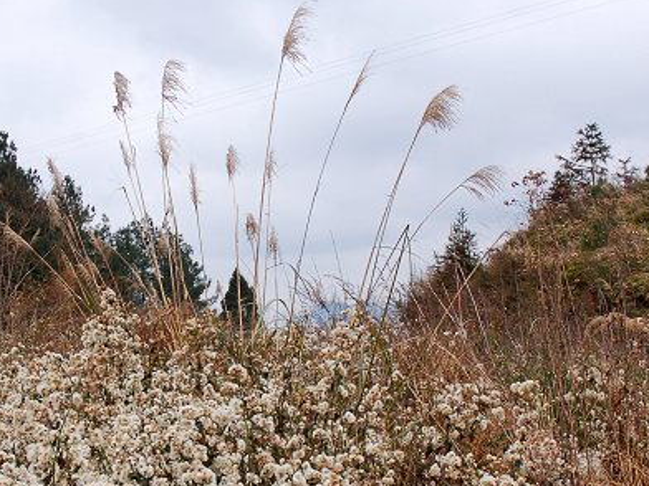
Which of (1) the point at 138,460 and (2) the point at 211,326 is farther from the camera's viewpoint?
(2) the point at 211,326

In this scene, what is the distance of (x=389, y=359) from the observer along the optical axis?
5027mm

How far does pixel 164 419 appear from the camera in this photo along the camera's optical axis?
10.6 feet

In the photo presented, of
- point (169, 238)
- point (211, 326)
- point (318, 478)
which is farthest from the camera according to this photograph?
point (169, 238)

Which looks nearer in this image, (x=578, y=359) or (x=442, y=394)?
(x=442, y=394)

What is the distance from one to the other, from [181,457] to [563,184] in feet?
44.0

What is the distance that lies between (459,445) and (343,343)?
0.75 meters

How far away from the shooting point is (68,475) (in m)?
2.82

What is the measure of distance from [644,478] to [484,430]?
738mm

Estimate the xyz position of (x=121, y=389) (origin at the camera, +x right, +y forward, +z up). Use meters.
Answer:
(-0.92, 4.17, -0.67)

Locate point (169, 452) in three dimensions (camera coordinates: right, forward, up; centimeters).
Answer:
(-51, 300, -68)

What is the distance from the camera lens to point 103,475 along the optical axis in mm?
2775

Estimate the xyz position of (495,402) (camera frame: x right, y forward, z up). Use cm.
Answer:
(72, 405, -68)

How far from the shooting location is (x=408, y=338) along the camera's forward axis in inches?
237

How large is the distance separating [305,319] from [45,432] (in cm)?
308

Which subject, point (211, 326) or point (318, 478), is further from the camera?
point (211, 326)

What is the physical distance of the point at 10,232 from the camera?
21.4ft

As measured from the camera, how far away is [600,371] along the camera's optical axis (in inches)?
208

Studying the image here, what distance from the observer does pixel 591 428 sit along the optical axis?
471cm

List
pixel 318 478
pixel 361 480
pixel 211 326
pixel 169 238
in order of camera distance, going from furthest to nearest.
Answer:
1. pixel 169 238
2. pixel 211 326
3. pixel 361 480
4. pixel 318 478

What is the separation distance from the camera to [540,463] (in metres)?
3.84

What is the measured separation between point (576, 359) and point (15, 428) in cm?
361

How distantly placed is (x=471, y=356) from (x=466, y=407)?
205 cm
